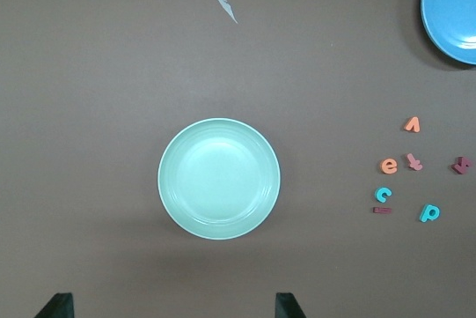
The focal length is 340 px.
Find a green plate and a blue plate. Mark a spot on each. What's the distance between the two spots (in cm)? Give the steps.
Green plate: pixel (218, 178), depth ≈ 57.1 cm
Blue plate: pixel (454, 9), depth ≈ 54.1 cm
Gap across the image ≈ 46.3 cm
Depth gap = 57.1 − 54.1 = 3.0 cm
Total distance = √(gap across the image² + depth gap²) = √(46.3² + 3.0²) = 46.4 cm
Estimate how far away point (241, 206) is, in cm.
57.4
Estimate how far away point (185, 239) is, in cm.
58.7
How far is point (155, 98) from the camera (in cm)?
56.5
